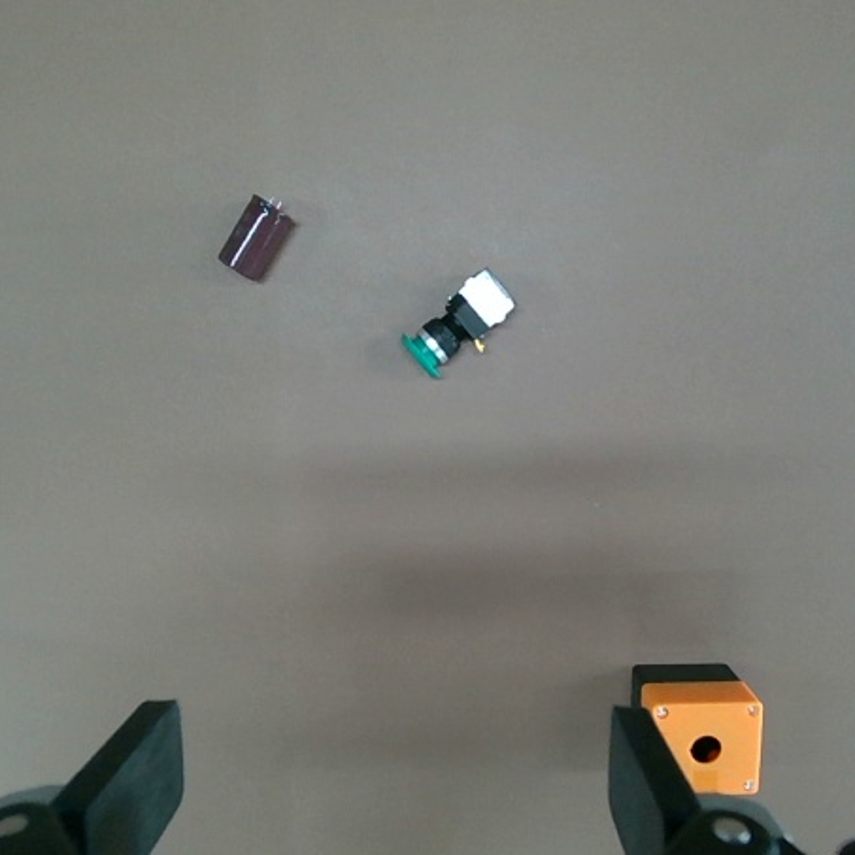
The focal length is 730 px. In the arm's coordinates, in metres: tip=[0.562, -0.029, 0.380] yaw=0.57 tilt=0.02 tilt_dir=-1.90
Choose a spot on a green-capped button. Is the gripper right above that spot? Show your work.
Green-capped button: pixel (455, 333)
Where the gripper would land: (438, 470)
Error right in the picture ~ 0.014 m
Error up in the picture ~ 0.099 m
Picture right, in the arm's axes = (cos(yaw), sin(yaw)) = (cos(0.57), sin(0.57)) = (0.842, 0.540)
Picture up, in the arm's axes = (-sin(yaw), cos(yaw)) = (-0.540, 0.842)
Move = error right * picture right + error up * picture up = 0.014 * (0.842, 0.540) + 0.099 * (-0.540, 0.842) = (-0.042, 0.091) m
Goal = tip + move = (0.562, -0.029) + (-0.042, 0.091) = (0.520, 0.062) m
Length of the move = sqrt((-0.042)**2 + 0.091**2) = 0.100 m
Lined up (within 0.02 m)? 0.100 >= 0.02, so no
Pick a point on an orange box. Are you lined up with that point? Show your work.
Orange box: pixel (704, 729)
Where the gripper would land: (438, 470)
Error right in the picture ~ 0.184 m
Error up in the picture ~ -0.176 m
Picture right, in the arm's axes = (cos(yaw), sin(yaw)) = (cos(0.57), sin(0.57)) = (0.842, 0.540)
Picture up, in the arm's axes = (-sin(yaw), cos(yaw)) = (-0.540, 0.842)
Move = error right * picture right + error up * picture up = 0.184 * (0.842, 0.540) + (-0.176) * (-0.540, 0.842) = (0.250, -0.049) m
Goal = tip + move = (0.562, -0.029) + (0.250, -0.049) = (0.812, -0.078) m
Length of the move = sqrt(0.250**2 + (-0.049)**2) = 0.255 m
Lined up (within 0.02 m)? 0.255 >= 0.02, so no
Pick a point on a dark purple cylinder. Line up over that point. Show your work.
Dark purple cylinder: pixel (259, 236)
Where the gripper would land: (438, 470)
Error right in the picture ~ -0.119 m
Error up in the picture ~ 0.165 m
Picture right, in the arm's axes = (cos(yaw), sin(yaw)) = (cos(0.57), sin(0.57)) = (0.842, 0.540)
Picture up, in the arm's axes = (-sin(yaw), cos(yaw)) = (-0.540, 0.842)
Move = error right * picture right + error up * picture up = -0.119 * (0.842, 0.540) + 0.165 * (-0.540, 0.842) = (-0.189, 0.075) m
Goal = tip + move = (0.562, -0.029) + (-0.189, 0.075) = (0.373, 0.046) m
Length of the move = sqrt((-0.189)**2 + 0.075**2) = 0.203 m
Lined up before moving (within 0.02 m)? 0.203 >= 0.02, so no
